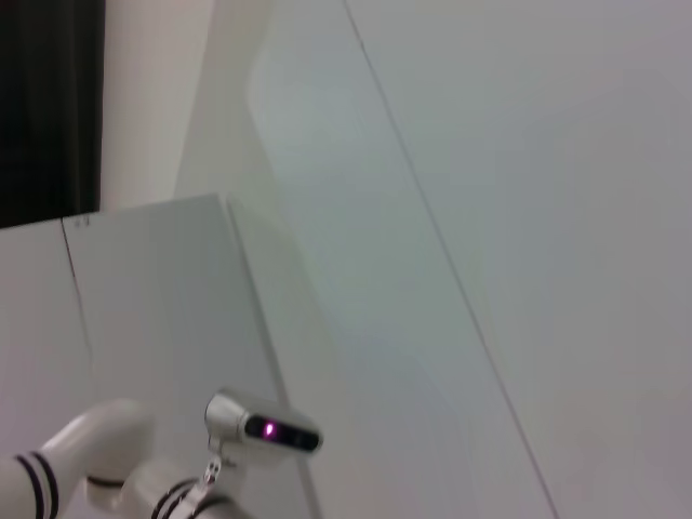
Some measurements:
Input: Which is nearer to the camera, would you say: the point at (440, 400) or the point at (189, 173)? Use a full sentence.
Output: Comparing the point at (440, 400) with the point at (189, 173), the nearer to the camera is the point at (440, 400).
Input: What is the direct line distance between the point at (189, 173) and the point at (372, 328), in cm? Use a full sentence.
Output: The Euclidean distance from the point at (189, 173) to the point at (372, 328) measures 96.0 cm.
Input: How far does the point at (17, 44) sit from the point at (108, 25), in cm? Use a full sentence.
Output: The vector from the point at (108, 25) to the point at (17, 44) has a length of 87.5 cm.
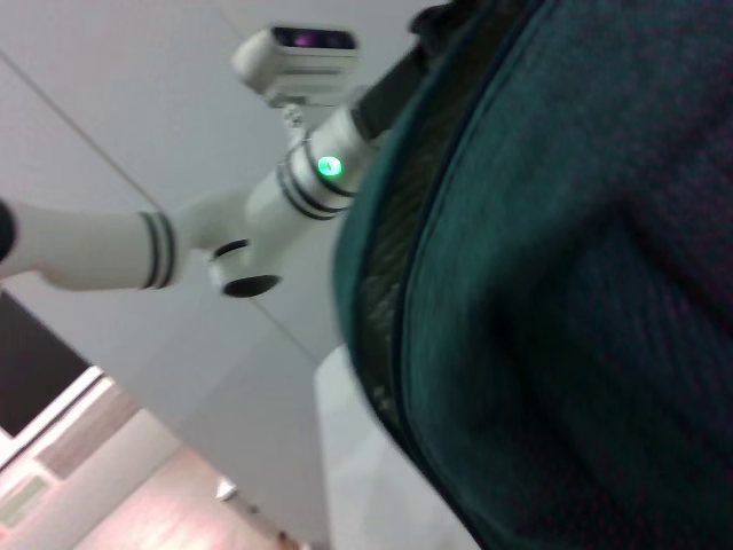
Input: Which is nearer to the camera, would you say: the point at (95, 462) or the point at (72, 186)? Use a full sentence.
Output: Comparing the point at (95, 462) with the point at (72, 186), the nearer to the camera is the point at (72, 186).
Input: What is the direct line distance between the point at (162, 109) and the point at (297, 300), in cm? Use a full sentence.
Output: The Euclidean distance from the point at (162, 109) to the point at (297, 300) measures 45.7 cm.
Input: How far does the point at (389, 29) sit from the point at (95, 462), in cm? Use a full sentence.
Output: The vector from the point at (95, 462) to the point at (389, 29) has a length of 309.6 cm.
